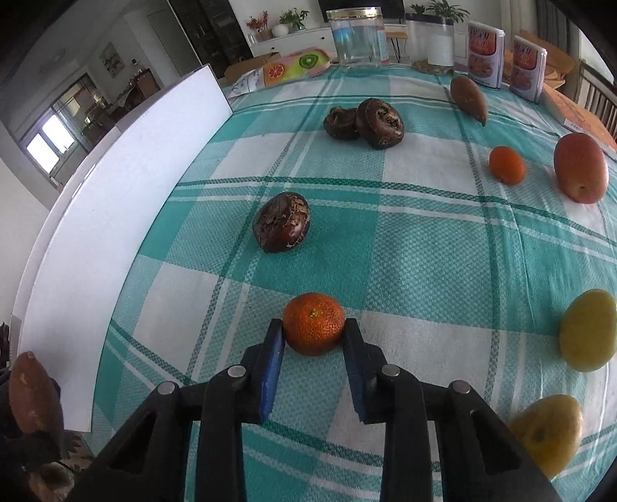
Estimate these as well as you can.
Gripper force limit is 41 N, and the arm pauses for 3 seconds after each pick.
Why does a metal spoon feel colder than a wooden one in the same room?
Metal conducts heat away from your hand faster than wood does.
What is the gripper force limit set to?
41 N
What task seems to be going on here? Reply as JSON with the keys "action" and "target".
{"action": "grasping", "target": "small orange fruit"}
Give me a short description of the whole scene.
A black two-fingered gripper reaches over a table in a bright room, with its fingers around a small round item. Various produce is spread across the tabletop, with jars and cans towards the far end. A white panel or box stands along the left side, and plants and furniture are visible in the background.
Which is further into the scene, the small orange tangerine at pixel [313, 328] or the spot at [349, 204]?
the spot at [349, 204]
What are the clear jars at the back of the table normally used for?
Storing food or small items
